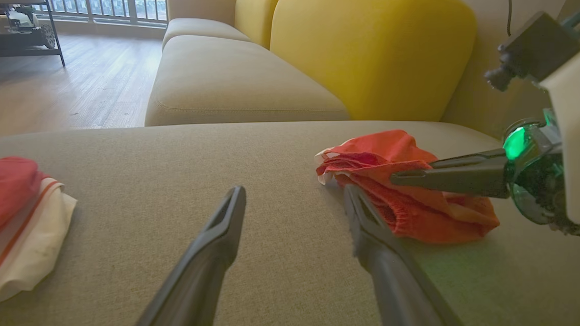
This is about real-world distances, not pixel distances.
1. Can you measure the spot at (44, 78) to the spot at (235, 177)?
207.8 cm.
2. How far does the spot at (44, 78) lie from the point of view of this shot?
158.6 cm.
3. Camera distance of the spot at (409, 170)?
23.5 cm.
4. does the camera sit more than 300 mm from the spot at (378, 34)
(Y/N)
Y.
